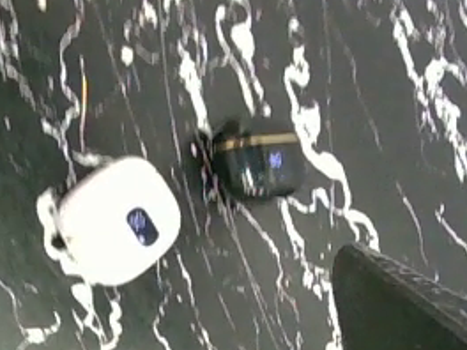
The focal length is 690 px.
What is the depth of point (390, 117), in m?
0.44
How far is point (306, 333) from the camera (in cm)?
35.7
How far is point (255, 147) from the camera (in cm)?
33.7
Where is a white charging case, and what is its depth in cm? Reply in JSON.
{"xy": [121, 218], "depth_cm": 28.6}
